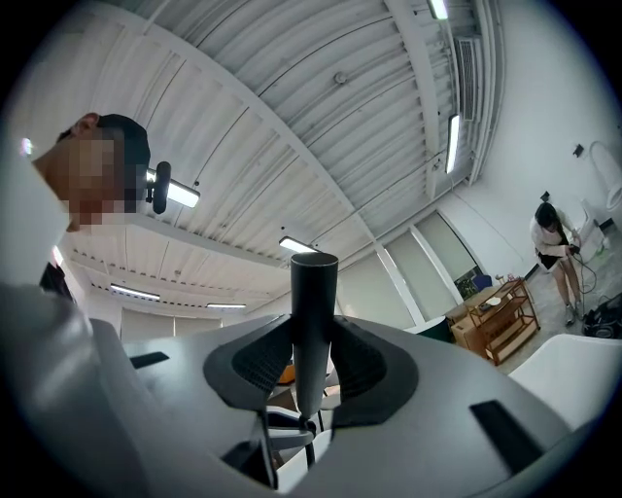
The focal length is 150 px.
Where along the depth axis is the point at 355,111, counting from the camera in m?
~1.27 metres
Tell me how far it is between the point at 243,115 and the point at 446,257. (in m)
~4.37 metres
0.7 metres: is the point at 330,134 farther than that from the camera?
Yes
